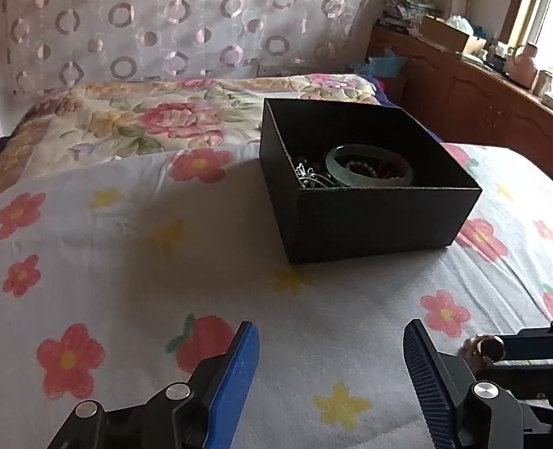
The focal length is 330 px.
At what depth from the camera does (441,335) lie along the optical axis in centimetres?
16.7

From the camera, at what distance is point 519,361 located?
0.150m

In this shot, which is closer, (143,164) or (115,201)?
(115,201)

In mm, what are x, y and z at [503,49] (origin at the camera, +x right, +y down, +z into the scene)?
(1215, -1033, 1328)

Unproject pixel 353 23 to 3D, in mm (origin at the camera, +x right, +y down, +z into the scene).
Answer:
(444, -1335, 1821)

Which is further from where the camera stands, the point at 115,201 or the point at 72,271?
the point at 115,201

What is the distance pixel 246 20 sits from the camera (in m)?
1.674

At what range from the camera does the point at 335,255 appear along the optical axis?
20.1 centimetres

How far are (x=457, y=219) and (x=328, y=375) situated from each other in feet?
0.451

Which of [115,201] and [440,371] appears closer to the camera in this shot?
[440,371]

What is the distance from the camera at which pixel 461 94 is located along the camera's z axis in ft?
4.527

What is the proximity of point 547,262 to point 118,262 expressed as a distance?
34.7 cm

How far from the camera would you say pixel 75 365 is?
0.453 feet

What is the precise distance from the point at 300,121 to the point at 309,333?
0.173 meters

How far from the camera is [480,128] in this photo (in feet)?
4.308

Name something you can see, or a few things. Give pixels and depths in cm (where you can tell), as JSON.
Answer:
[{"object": "black box", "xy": [370, 181]}, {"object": "bedspread", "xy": [120, 266], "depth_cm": 18.9}]

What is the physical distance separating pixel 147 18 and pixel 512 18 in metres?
2.081

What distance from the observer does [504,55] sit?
4.359 ft
